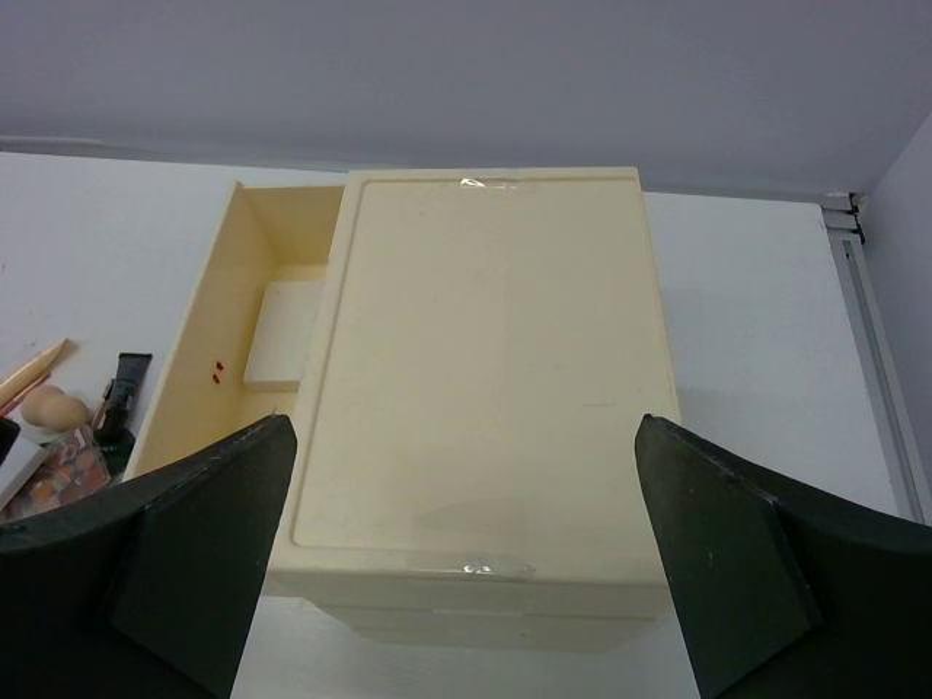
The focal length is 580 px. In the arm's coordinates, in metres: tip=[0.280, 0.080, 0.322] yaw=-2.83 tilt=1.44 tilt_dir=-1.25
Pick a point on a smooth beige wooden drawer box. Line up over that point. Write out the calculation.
Smooth beige wooden drawer box: at (487, 367)
Going straight down, the gripper lands at: (475, 525)
Offset right in the image ≈ 0.006 m
Offset up in the image ≈ 0.071 m
Image right, in the arm's axes = (cos(yaw), sin(yaw)) = (cos(-2.83), sin(-2.83)) = (-0.952, -0.307)
Image up, in the arm's axes = (-sin(yaw), cos(yaw)) = (0.307, -0.952)
Move = offset right × image right + offset up × image up = 0.006 × (-0.952, -0.307) + 0.071 × (0.307, -0.952) = (0.016, -0.069) m
Goal = tip + move = (0.280, 0.080) + (0.016, -0.069) = (0.296, 0.011) m
Distance to move = √(0.016² + (-0.069)²) = 0.071 m
Lined up to begin with (within 0.02 m)? 0.071 ≥ 0.02, so no
